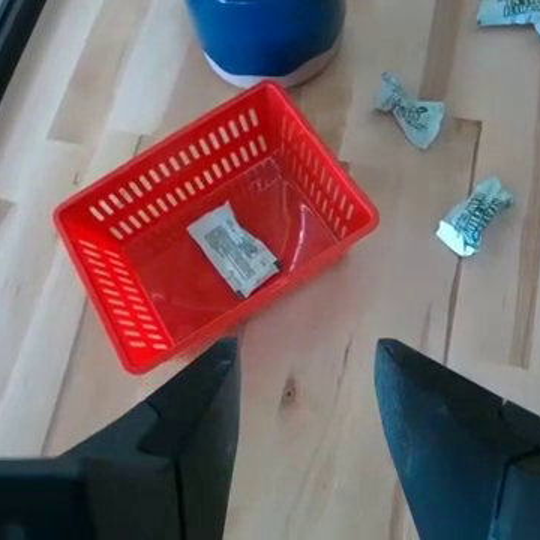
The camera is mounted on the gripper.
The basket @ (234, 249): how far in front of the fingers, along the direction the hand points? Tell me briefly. Still 19.7cm.
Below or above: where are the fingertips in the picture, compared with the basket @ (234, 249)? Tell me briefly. The fingertips appear below the basket @ (234, 249) in the picture.
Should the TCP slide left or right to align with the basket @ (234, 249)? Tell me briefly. Easy: left.
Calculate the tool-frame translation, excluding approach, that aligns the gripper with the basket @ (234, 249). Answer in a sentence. Move 3.0cm left and 3.4cm down.
